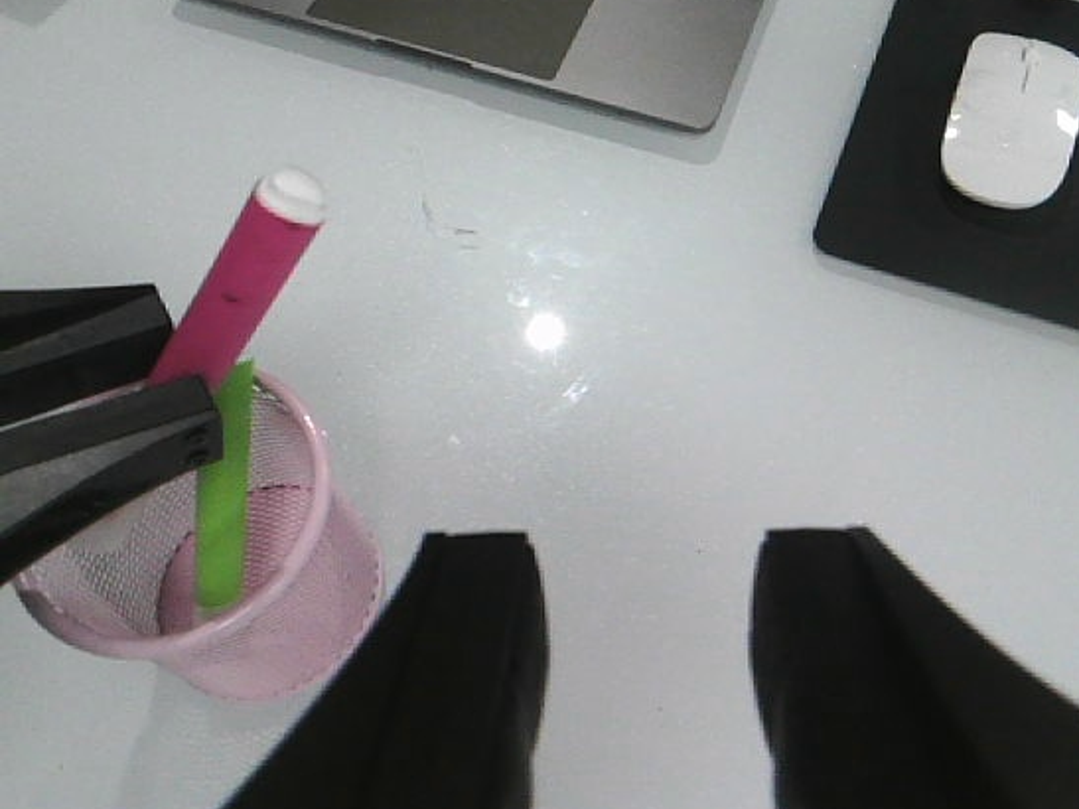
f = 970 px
Is the white mouse more or less of a hazard to an arm working on the right side of the view than to one on the left? more
Which side, right or left, should the arm veer to deliberately nudge the white mouse? right
